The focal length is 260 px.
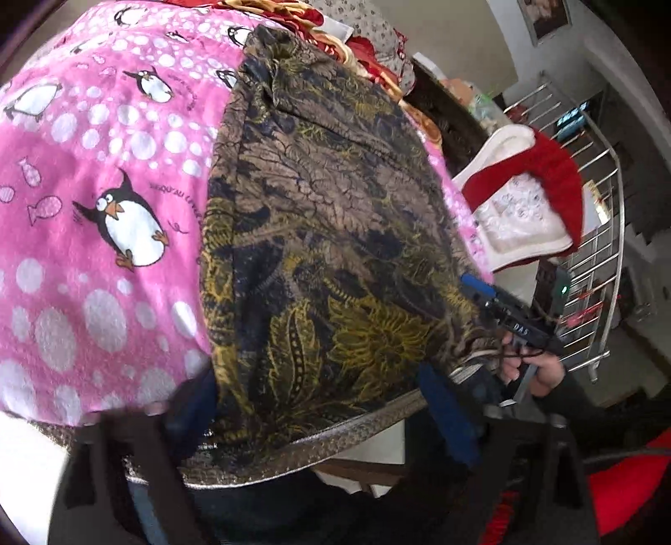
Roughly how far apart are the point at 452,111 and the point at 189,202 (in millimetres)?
1542

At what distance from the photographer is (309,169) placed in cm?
20.8

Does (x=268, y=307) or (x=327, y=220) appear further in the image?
(x=327, y=220)

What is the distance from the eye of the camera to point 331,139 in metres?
0.258

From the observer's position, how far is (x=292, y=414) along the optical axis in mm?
118

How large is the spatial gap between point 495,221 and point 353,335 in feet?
2.915

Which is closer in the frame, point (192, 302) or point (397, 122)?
point (192, 302)

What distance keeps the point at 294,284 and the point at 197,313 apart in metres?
0.060

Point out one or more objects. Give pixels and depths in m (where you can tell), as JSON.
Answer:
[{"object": "dark garment", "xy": [335, 218], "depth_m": 0.199}, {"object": "pink penguin blanket", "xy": [105, 188]}, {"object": "metal railing", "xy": [604, 251]}]

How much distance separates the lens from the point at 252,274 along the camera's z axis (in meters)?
0.127

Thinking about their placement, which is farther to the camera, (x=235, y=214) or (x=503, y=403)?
(x=503, y=403)

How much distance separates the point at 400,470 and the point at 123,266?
20.51 inches

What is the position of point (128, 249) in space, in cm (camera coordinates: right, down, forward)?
(-8.8, -1.7, 9.0)

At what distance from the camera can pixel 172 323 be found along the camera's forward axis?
0.094 meters

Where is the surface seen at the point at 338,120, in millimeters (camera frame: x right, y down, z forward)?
(19, -225, 294)

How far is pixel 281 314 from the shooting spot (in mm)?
132

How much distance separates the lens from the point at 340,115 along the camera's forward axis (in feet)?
1.010

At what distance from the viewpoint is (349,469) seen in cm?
46.3
